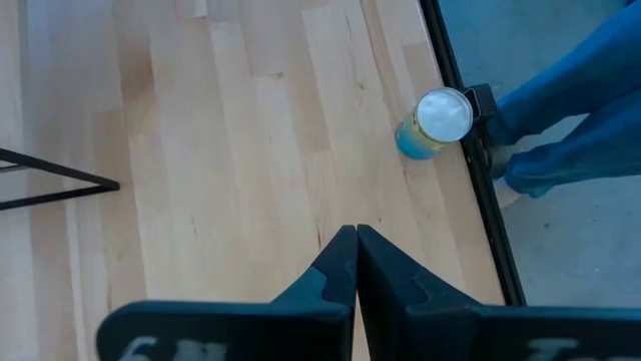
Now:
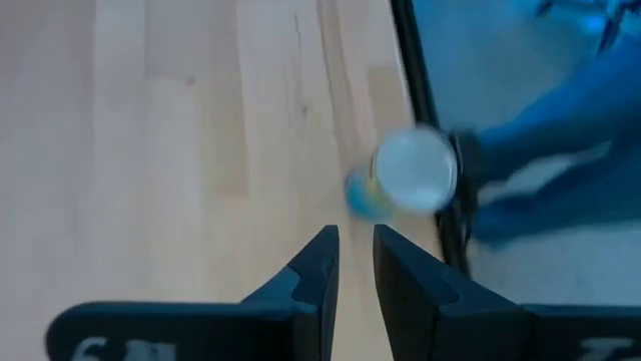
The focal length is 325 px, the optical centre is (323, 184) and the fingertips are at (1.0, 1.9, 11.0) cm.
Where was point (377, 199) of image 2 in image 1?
[419, 141]
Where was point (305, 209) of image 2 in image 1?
[369, 157]
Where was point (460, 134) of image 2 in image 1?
[476, 89]
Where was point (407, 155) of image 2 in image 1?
[437, 109]
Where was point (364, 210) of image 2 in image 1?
[410, 153]
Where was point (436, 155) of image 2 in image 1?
[458, 106]
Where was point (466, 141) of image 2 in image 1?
[482, 93]
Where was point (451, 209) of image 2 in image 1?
[476, 145]
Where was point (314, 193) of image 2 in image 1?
[374, 145]
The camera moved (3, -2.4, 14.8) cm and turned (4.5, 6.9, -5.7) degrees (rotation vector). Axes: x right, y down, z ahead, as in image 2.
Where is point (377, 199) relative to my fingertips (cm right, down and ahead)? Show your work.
Same point in image 1: (419, 141)
Lens distortion: small
With the camera's turn undone = (419, 141) rotated by (-4.5, -6.9, 5.7) degrees = (380, 175)
Shift in y = 175 − 199 = -24 px
Pixels from centre = 175 − 184 = -9 px
Depth = (focal length × move down − pixels from centre × move ahead) / shift = (325 × (-2.4) − (-9) × 14.8) / (-24) = (-780 − (-133.2)) / (-24) = -646.8 / (-24) = 26.9 cm
Right of the camera = (x − centre x) × depth / focal length = (377 − 323) × 26.9 / 325 = 4.5 cm
Down from the camera = (y − centre y) × depth / focal length = (199 − 184) × 26.9 / 325 = 1.2 cm
From the fingertips = (right, down, depth) − fingertips = (4.5, 1.2, 26.9) − (1.0, 1.9, 11.0) = (3.5, -0.7, 15.9) cm
Would the fingertips close on that exact spot? no
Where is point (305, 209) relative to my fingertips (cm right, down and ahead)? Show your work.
Same point in image 1: (369, 157)
Lens distortion: small
With the camera's turn undone = (369, 157) rotated by (-4.5, -6.9, 5.7) degrees = (331, 185)
Shift in x = 331 − 305 = 26 px
Pixels from centre = 331 − 323 = 8 px
Depth = (focal length × move right − pixels from centre × move ahead) / shift = (325 × 3 − 8 × 14.8) / 26 = (975 − 118.4) / 26 = 856.6 / 26 = 32.9 cm
Right of the camera = (x − centre x) × depth / focal length = (305 − 323) × 32.9 / 325 = -1.8 cm
Down from the camera = (y − centre y) × depth / focal length = (209 − 184) × 32.9 / 325 = 2.5 cm
From the fingertips = (right, down, depth) − fingertips = (-1.8, 2.5, 32.9) − (1.0, 1.9, 11.0) = (-2.8, 0.6, 21.9) cm
Would the fingertips close on that exact spot? no
